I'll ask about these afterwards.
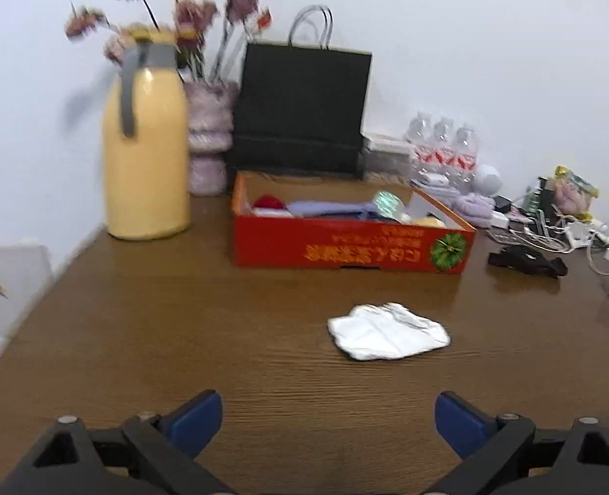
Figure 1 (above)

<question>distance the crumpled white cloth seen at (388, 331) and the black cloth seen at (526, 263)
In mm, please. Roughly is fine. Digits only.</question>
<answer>351</answer>
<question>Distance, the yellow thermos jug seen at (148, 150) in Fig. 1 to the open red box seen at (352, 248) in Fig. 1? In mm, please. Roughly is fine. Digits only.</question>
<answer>313</answer>
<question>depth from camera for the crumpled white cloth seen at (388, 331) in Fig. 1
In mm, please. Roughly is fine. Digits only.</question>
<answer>342</answer>
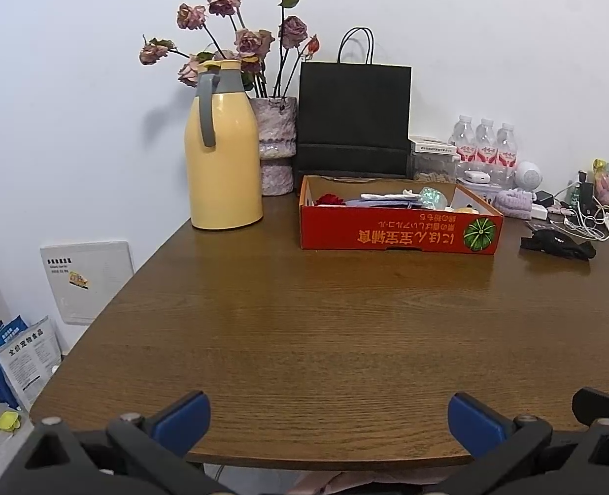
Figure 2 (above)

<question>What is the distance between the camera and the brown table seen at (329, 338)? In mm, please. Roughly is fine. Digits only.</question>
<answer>363</answer>
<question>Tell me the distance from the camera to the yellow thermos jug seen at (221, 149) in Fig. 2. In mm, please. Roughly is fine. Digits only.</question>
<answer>608</answer>
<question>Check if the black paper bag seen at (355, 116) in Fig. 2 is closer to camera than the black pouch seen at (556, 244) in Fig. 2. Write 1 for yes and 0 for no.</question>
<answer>0</answer>
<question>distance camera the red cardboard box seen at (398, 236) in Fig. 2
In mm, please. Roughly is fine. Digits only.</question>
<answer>552</answer>
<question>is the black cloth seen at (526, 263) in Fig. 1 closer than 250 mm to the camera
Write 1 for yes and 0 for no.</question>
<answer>0</answer>
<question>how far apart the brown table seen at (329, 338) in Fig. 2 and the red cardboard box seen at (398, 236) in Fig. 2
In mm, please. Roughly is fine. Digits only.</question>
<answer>249</answer>
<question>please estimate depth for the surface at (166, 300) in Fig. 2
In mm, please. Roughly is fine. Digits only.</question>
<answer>437</answer>
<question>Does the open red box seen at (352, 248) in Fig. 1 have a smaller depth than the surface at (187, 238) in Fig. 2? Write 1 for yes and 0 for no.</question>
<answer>1</answer>
